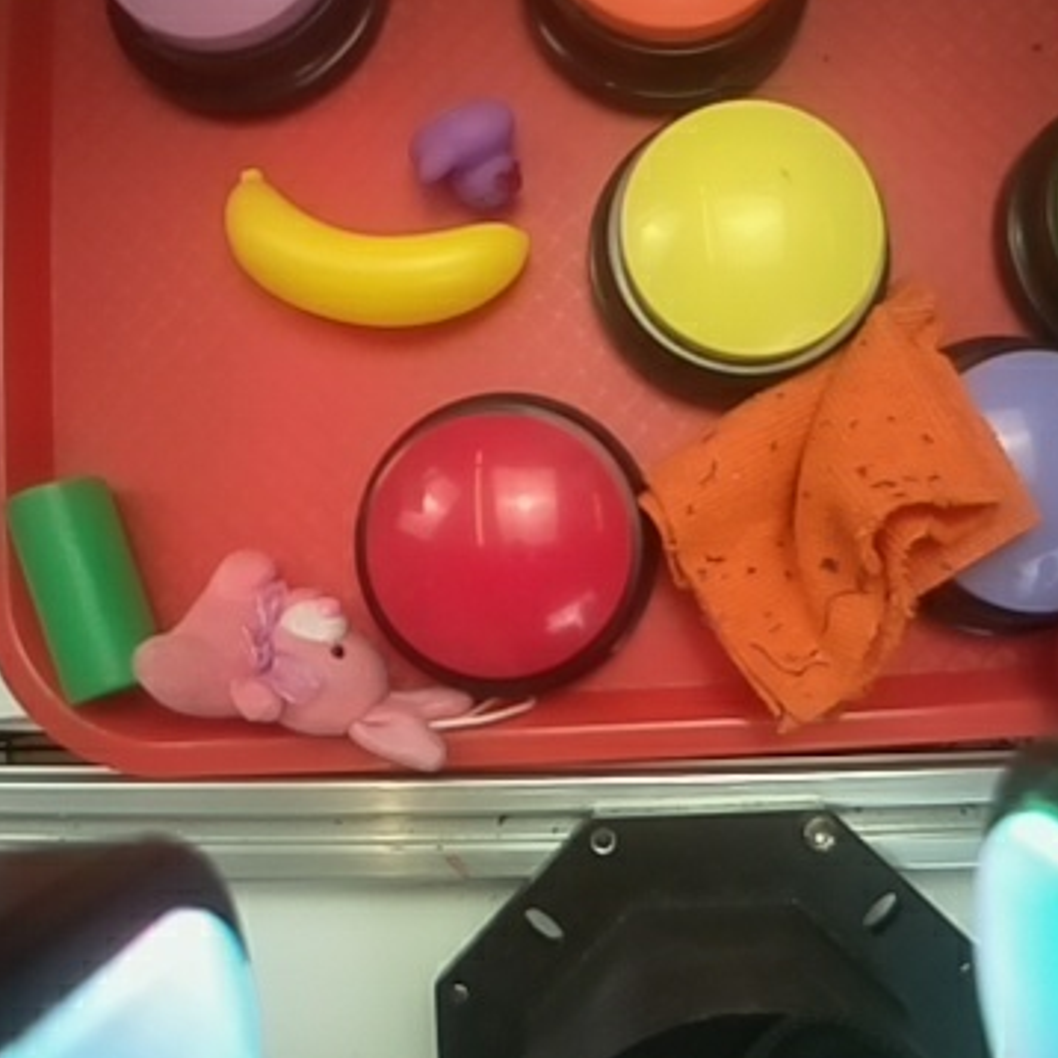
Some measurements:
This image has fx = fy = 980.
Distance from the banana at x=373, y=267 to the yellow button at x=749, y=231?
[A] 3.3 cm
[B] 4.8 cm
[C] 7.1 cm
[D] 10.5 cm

D

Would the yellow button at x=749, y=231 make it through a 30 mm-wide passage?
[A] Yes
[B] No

B

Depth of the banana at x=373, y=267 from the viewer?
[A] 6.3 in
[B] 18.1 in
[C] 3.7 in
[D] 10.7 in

D

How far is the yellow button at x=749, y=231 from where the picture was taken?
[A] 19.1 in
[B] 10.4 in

B

